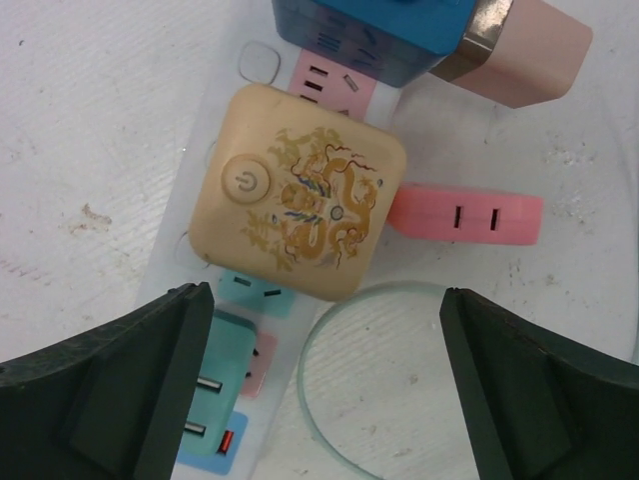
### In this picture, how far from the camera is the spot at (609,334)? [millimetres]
233 millimetres

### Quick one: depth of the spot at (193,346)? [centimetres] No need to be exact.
14 centimetres

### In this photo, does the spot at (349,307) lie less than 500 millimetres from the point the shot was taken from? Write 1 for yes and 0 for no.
1

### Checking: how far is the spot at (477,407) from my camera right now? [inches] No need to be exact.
5 inches

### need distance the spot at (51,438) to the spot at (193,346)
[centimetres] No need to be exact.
7 centimetres

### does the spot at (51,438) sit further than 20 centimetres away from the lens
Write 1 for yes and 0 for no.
0

